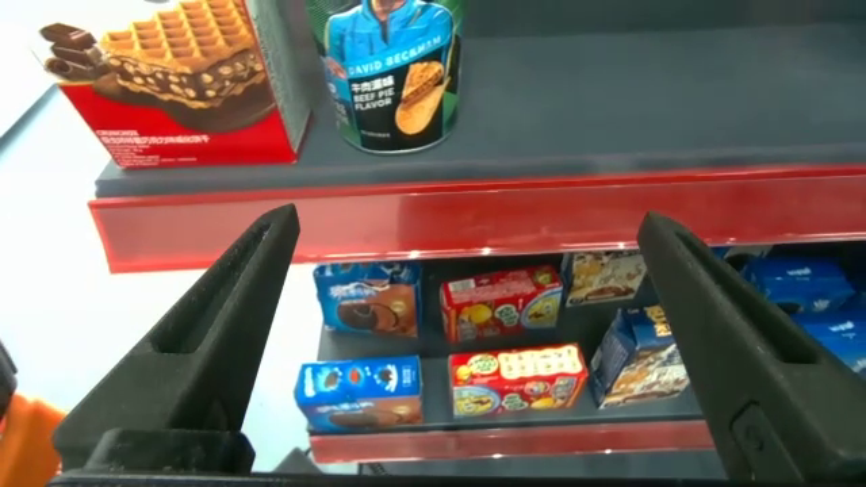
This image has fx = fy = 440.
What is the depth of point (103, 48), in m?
0.183
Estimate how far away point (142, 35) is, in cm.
18.0
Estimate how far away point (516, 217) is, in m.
0.228
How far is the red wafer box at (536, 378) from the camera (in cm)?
48.2
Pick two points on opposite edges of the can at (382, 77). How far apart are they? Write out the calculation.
Real span ≈ 6.4 cm
Edges: (325, 77), (458, 77)
Apparent span = 458 − 325 = 133 px
